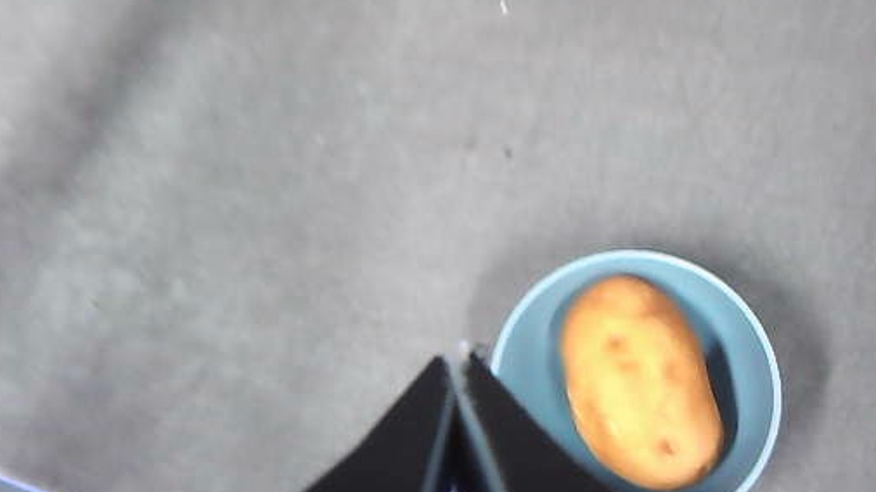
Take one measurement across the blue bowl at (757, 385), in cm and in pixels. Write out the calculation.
Real span ~ 12.0 cm
Opposite edges: (552, 273), (758, 478)
Span in the image = sqrt((758 - 552)**2 + (478 - 273)**2) = 291 px
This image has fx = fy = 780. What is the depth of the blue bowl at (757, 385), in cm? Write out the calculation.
Depth = focal length * real span / span in the image = 780 * 12.0 / 291 = 32.2 cm
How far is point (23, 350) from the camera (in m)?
0.514
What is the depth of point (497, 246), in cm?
43.6
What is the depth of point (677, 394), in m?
0.325
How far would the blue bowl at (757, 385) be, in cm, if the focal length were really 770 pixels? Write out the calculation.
Depth = focal length * real span / span in the image = 770 * 12.0 / 291 = 31.8 cm
